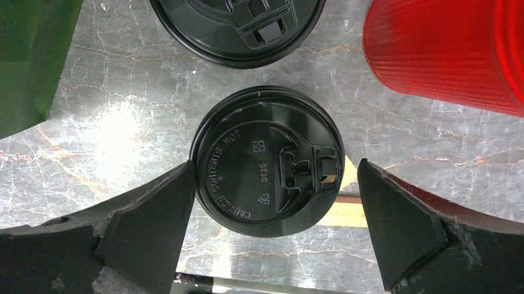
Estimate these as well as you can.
Question: How much farther forward along the approach axis is the ribbed red cup at x=458, y=42 than the fingertips in centimeters?
Answer: Roughly 4.3 centimetres

Question: The ribbed red cup at x=458, y=42: left or right of the hand?
Answer: Right

